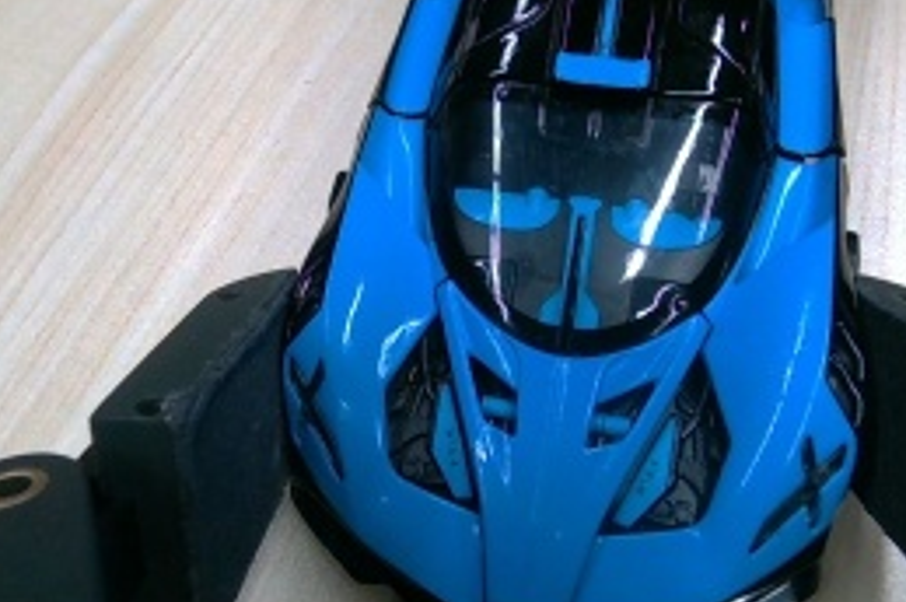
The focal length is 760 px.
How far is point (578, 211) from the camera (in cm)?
8.2
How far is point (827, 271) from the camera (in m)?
0.080
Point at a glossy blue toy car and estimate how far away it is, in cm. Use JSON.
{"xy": [571, 362], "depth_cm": 7.7}
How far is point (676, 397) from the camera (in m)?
0.076
